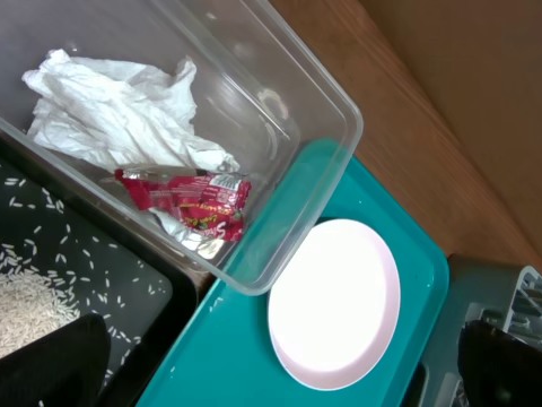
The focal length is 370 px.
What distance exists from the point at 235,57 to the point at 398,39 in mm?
251

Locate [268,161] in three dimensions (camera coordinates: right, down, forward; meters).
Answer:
(-0.002, -0.044, 0.387)

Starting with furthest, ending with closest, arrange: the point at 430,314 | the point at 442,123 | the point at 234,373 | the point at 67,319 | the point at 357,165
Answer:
the point at 442,123
the point at 430,314
the point at 357,165
the point at 234,373
the point at 67,319

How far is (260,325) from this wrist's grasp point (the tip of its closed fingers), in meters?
0.30

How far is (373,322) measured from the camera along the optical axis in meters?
0.45

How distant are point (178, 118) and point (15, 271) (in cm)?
16.9

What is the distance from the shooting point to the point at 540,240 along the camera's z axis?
63.0cm

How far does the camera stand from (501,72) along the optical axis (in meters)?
0.43

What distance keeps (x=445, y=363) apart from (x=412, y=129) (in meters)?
0.31

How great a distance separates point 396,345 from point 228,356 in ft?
0.78

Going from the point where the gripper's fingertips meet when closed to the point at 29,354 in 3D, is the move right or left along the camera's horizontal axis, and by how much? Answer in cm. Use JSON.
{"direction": "left", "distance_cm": 4.9}

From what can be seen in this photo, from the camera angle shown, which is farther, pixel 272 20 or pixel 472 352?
pixel 272 20

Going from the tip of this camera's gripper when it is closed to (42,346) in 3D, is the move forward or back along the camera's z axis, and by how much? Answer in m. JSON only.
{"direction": "back", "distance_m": 0.021}

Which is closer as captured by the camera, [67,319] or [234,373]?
[67,319]

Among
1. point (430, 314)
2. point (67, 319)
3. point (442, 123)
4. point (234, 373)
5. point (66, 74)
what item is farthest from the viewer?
point (442, 123)

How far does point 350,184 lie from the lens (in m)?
0.44

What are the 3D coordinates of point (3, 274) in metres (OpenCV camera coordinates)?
(-0.195, 0.052, 0.275)

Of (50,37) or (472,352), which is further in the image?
(50,37)

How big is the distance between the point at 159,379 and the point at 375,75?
0.43m

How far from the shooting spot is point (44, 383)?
2.85 inches

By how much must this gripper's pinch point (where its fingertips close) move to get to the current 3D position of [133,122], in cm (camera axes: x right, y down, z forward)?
(-10.6, -9.5, 18.6)

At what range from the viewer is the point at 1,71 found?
0.921 feet

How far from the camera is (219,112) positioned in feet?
1.19

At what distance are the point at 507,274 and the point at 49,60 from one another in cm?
54.0

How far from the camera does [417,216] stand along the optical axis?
1.657ft

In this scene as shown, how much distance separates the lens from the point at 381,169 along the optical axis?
0.47 metres

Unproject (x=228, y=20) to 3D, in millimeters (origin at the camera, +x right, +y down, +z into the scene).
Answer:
(-36, -157, 317)
